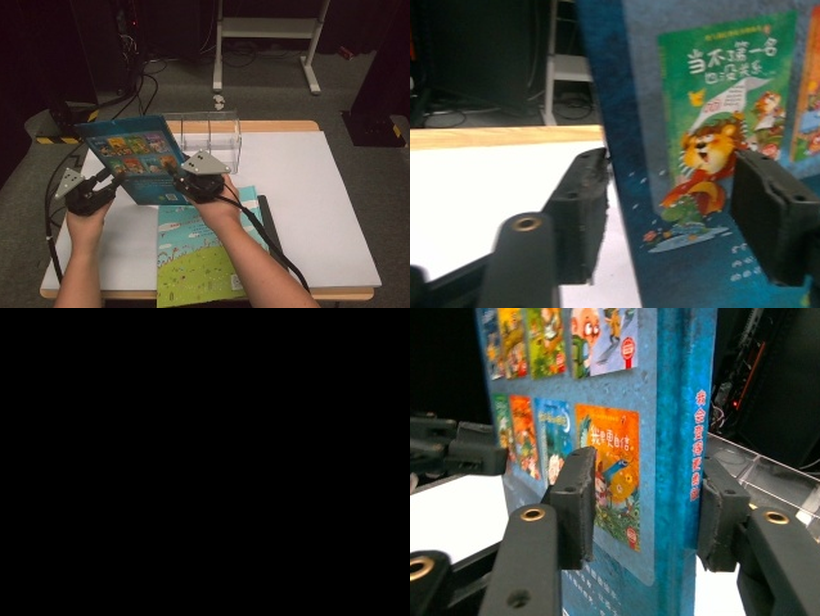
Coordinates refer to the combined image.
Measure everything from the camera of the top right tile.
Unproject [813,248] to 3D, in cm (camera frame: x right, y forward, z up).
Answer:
(4.7, 6.8, -2.3)

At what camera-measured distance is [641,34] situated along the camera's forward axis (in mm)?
105

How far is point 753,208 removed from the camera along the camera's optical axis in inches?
3.36

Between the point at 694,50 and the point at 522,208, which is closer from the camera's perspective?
the point at 694,50

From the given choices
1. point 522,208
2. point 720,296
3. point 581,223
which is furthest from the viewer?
point 522,208

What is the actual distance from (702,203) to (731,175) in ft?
0.055

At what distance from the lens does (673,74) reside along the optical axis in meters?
0.111

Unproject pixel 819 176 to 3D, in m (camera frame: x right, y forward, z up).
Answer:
(0.102, 0.143, -0.012)

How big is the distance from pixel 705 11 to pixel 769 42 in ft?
0.102

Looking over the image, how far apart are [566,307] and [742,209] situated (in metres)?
0.204

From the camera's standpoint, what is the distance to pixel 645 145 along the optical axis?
0.316ft

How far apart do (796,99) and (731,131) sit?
34 millimetres

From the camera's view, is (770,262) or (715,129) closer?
(770,262)

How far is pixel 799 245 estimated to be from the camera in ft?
0.233

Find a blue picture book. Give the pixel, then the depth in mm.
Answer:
[766,93], 123 mm

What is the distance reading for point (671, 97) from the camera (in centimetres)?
11.4

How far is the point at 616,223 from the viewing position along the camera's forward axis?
0.379 meters

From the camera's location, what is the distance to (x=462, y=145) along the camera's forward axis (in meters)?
0.393
